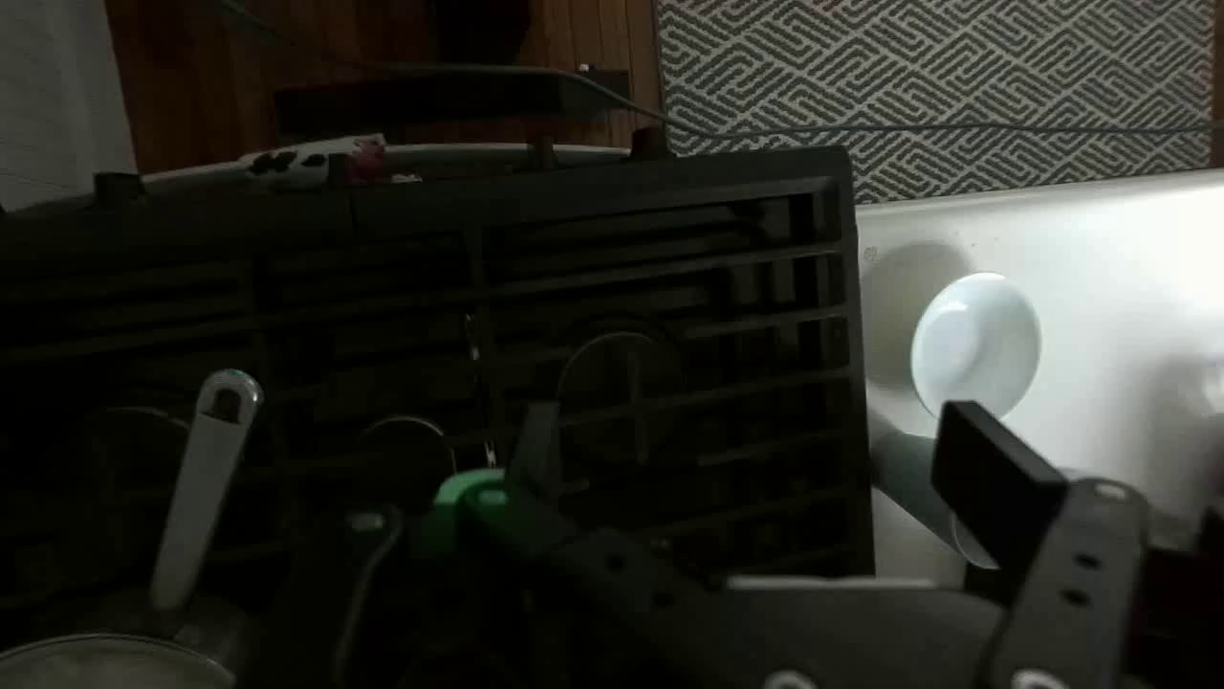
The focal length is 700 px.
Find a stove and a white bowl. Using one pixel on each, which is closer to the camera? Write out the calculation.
Stove: pixel (631, 290), depth ~ 55.2 cm
White bowl: pixel (975, 350), depth ~ 62.9 cm
Comparison: 55.2 < 62.9
Answer: stove
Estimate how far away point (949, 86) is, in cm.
161.0
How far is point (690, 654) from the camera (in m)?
0.074
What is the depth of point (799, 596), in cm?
9.6
